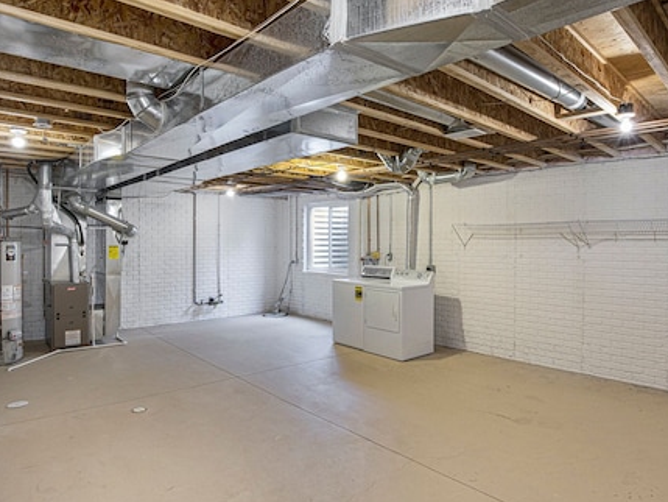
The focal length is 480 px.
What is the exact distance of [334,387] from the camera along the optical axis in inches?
173

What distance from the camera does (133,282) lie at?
7211 millimetres

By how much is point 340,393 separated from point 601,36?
3.29m

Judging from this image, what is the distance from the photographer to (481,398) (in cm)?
404

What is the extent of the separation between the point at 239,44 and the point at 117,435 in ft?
9.21

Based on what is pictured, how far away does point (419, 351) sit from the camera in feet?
17.9

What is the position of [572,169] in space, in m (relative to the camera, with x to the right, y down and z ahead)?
(2.47, -0.85, 4.76)

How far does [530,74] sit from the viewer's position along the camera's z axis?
7.19 feet

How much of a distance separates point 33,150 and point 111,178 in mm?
712

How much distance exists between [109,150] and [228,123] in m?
1.40

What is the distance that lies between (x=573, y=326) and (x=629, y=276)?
745mm

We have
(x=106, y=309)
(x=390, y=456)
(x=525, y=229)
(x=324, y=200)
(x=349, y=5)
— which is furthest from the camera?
(x=324, y=200)

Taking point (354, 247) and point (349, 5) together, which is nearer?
point (349, 5)

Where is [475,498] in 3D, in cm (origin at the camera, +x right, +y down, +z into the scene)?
(76, 131, 256)

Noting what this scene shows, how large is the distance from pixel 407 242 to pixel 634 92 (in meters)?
3.67

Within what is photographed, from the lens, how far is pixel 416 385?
4.41m

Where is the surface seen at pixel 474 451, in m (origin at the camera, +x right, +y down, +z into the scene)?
(0.91, 1.28, 3.08)

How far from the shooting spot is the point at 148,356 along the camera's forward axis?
222 inches

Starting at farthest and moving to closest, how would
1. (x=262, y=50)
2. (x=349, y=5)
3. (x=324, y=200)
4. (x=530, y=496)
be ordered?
1. (x=324, y=200)
2. (x=530, y=496)
3. (x=262, y=50)
4. (x=349, y=5)

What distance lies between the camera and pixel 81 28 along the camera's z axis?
191 centimetres

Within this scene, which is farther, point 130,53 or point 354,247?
point 354,247

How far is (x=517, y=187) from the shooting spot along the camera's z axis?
5212mm

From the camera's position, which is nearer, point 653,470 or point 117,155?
point 653,470
